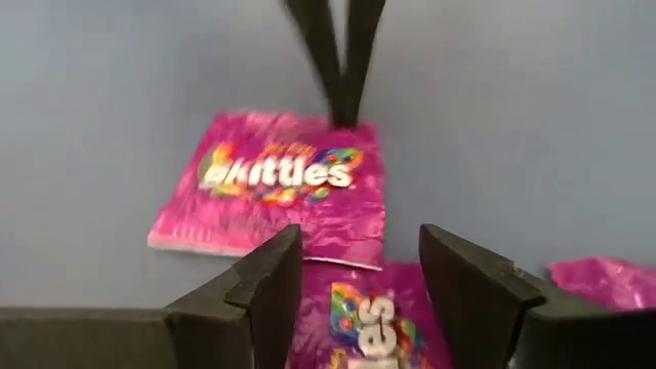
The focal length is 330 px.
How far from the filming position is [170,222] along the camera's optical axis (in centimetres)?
11.9

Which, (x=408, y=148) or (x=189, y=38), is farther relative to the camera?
(x=189, y=38)

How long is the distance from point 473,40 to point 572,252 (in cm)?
13.1

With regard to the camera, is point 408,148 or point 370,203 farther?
point 408,148

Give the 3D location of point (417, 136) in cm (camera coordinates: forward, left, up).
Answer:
(14.5, -3.8, 2.2)

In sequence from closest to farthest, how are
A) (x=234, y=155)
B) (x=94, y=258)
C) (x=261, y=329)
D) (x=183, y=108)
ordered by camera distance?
(x=261, y=329) < (x=94, y=258) < (x=234, y=155) < (x=183, y=108)

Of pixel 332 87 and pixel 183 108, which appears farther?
pixel 183 108

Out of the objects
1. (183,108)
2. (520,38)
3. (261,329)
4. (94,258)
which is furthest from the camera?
(520,38)

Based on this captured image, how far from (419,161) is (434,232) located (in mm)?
46

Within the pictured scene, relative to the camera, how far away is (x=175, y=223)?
11.8 cm

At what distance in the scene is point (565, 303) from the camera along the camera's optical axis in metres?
0.059

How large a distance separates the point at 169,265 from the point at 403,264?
3.10 inches

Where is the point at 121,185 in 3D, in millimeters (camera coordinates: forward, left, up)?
(134, 85, 1)

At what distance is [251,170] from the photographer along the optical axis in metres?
0.131

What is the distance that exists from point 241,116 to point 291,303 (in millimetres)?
96

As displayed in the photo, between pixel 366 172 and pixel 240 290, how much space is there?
7.7cm

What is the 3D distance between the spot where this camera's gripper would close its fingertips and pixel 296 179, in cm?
3.6

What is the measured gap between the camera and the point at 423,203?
124mm

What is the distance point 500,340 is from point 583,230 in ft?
0.255

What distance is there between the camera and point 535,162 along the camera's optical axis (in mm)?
135

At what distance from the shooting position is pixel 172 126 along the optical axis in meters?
0.153

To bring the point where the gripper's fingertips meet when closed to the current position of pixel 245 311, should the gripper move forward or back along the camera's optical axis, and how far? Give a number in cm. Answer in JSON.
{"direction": "back", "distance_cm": 5.2}

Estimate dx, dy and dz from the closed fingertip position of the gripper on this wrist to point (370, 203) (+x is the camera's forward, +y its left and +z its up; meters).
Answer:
(0.011, -0.004, 0.013)

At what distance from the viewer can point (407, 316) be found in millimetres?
99

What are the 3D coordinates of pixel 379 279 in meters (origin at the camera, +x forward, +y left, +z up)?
(0.106, -0.016, -0.029)

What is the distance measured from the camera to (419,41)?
0.189 m

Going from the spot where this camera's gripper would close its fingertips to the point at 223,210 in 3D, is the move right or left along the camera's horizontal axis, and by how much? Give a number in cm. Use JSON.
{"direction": "left", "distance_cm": 4.9}
